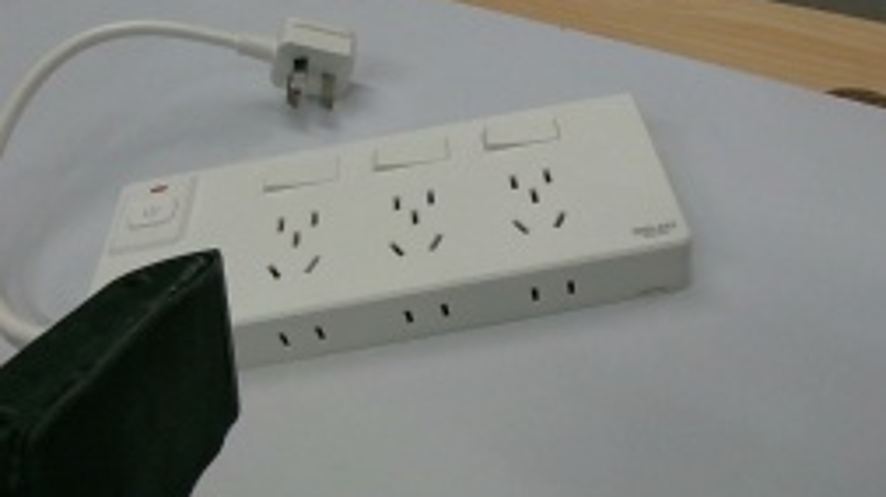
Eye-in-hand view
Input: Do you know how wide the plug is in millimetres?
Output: 34 mm.
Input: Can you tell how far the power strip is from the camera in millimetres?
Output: 270 mm.
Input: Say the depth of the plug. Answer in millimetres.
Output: 346 mm.
